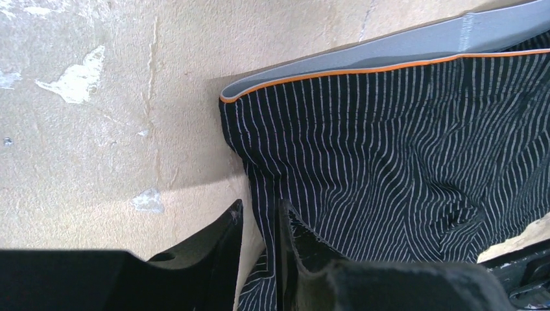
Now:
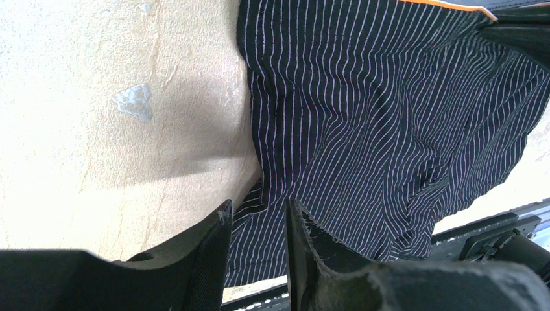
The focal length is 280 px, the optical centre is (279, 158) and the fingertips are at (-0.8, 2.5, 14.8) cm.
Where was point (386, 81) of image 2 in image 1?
[385, 144]
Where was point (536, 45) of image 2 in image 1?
out of view
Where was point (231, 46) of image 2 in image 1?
[223, 144]
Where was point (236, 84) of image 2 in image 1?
[233, 171]
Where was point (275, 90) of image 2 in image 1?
[270, 172]
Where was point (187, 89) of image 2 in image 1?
[190, 183]
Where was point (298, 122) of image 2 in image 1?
[295, 197]
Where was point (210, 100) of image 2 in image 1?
[212, 188]
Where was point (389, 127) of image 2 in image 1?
[399, 179]
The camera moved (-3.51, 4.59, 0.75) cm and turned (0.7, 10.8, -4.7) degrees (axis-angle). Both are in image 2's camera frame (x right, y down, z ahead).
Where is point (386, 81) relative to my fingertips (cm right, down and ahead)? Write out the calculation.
Same point in image 1: (385, 144)
Lens distortion: small
With the camera's turn undone = (385, 144) rotated by (-0.7, -10.8, 4.7) degrees = (329, 154)
Shift in y = 154 - 81 = 73 px
Pixels from centre = 154 - 158 = -4 px
Depth = (focal length × move down - pixels from centre × move ahead) / shift = (280 × 4.59 - (-4) × 0.75) / 73 = (1285.2 - (-3)) / 73 = 1288.2 / 73 = 17.6 cm
Right of the camera = (x - centre x) × depth / focal length = (386 - 279) × 17.6 / 280 = 6.7 cm
Down from the camera = (y - centre y) × depth / focal length = (81 - 158) × 17.6 / 280 = -4.8 cm
From the fingertips = (right, down, depth) - fingertips = (6.7, -4.8, 17.6) - (-0.8, 2.5, 14.8) = (7.5, -7.3, 2.8) cm
If I closed now, would that point be between the fingertips? no
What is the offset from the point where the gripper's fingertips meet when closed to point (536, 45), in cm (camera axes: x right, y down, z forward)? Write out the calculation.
Same point in image 1: out of view, so can't triangulate
Depth ≈ 16.7 cm
Right of the camera ≈ 15.6 cm
Down from the camera ≈ -6.8 cm
From the fingertips = (right, down, depth) - fingertips = (15.6, -6.8, 16.7) - (-0.8, 2.5, 14.8) = (16.4, -9.3, 1.9) cm
If I closed now, would that point be between the fingertips? no
